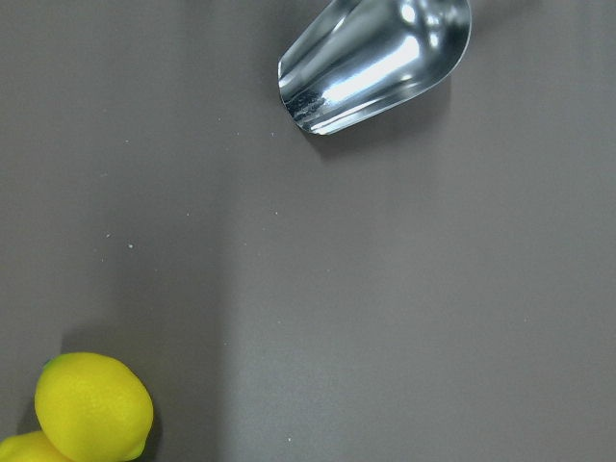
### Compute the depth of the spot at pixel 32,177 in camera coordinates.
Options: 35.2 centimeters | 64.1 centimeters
35.2 centimeters

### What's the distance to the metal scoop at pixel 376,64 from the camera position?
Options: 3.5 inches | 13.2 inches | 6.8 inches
13.2 inches

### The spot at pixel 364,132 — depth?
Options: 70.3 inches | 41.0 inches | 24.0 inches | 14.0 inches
14.0 inches

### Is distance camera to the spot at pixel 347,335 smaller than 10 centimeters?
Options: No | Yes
No

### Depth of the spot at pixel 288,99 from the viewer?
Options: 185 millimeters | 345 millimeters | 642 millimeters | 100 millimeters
345 millimeters

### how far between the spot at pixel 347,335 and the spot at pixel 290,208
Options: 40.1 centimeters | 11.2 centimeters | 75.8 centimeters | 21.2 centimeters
11.2 centimeters

